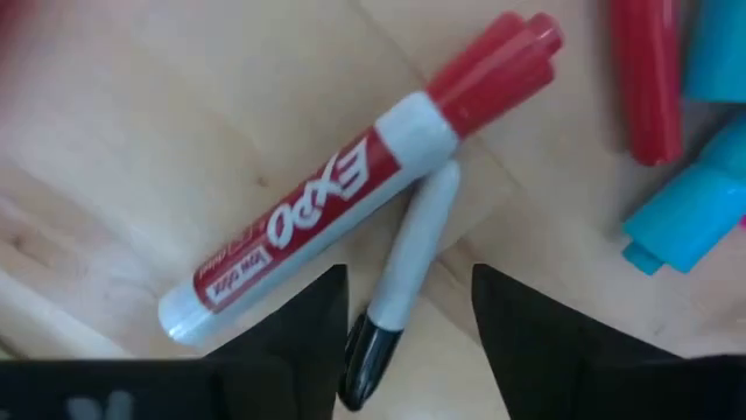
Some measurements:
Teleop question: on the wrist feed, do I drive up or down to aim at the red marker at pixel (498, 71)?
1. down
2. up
2
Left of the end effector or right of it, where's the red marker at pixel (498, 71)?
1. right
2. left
1
